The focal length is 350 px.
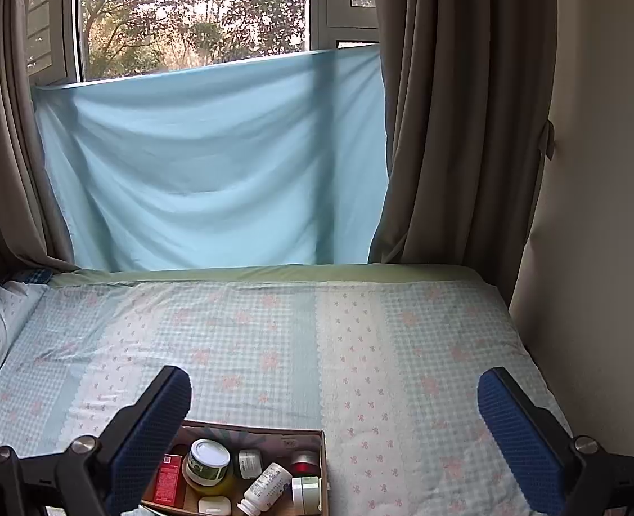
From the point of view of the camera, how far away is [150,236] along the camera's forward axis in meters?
1.21

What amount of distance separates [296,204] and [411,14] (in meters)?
0.71

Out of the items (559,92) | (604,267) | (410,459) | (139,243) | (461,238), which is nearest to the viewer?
(410,459)

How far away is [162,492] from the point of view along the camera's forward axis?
445mm

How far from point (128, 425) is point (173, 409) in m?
0.02

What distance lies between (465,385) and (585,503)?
0.70 m

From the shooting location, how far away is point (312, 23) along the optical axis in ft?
2.81

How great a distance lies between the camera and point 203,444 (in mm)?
504

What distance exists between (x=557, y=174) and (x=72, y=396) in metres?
1.40

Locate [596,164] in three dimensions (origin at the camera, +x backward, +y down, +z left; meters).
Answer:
(-0.606, -0.238, -0.669)

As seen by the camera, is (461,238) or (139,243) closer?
(461,238)

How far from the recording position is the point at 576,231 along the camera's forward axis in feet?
2.32

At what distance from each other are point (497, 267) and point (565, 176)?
1.254 feet

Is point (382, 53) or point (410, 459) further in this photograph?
point (382, 53)

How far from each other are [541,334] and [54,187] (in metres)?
1.80

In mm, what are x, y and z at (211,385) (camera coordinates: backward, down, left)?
(-693, 274, 233)

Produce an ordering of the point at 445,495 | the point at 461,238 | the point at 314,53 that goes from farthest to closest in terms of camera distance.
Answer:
1. the point at 461,238
2. the point at 314,53
3. the point at 445,495

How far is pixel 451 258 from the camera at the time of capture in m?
1.05

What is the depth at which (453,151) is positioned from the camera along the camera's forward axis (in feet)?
2.77

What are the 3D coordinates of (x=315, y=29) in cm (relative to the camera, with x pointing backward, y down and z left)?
(-86.8, -68.3, 1.1)

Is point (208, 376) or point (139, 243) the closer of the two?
point (208, 376)

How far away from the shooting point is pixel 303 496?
443mm

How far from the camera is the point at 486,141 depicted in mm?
840
